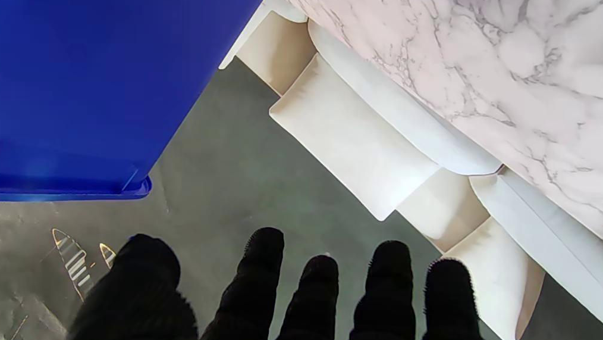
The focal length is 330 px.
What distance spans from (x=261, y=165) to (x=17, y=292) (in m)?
0.608

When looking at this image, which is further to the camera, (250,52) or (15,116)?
(250,52)

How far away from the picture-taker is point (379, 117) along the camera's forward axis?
24.39 inches

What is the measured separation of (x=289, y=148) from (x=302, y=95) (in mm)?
103

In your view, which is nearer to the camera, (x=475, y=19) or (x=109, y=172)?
(x=109, y=172)

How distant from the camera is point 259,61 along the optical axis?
0.641 meters

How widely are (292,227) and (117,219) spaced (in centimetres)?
37.9

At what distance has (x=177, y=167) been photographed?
0.661 m

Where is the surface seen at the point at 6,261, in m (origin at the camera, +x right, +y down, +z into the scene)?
(-0.667, 0.206, 0.687)

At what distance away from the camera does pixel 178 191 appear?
660 millimetres

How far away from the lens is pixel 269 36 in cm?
64.6

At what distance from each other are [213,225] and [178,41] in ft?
1.692

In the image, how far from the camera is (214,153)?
25.73 inches

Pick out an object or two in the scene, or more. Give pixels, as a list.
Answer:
- bin (63, 68)

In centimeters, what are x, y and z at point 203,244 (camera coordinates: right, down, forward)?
(-19.9, 15.0, 64.0)

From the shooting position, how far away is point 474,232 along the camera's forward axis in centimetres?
58.7

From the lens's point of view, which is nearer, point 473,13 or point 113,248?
point 473,13

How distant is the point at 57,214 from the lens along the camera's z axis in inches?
27.27
